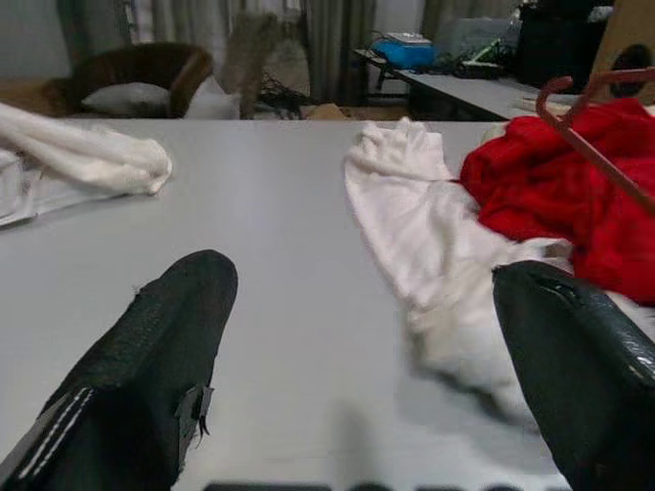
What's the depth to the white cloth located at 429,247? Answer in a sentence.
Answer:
From the look of it, the white cloth located at 429,247 is 12.3 inches from the camera.
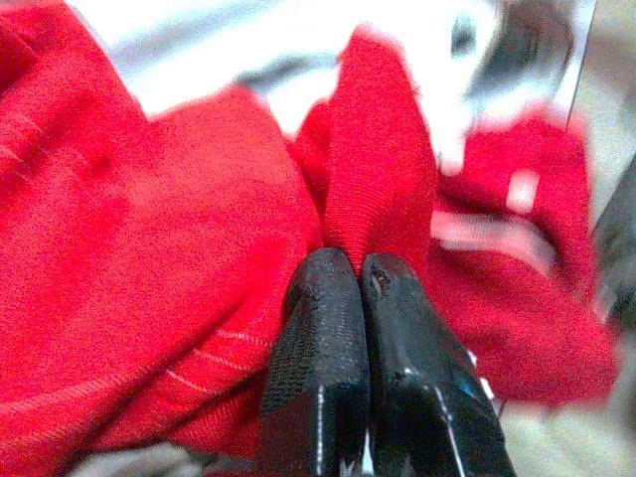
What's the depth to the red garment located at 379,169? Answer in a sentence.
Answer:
From the look of it, the red garment located at 379,169 is 4.0 inches from the camera.
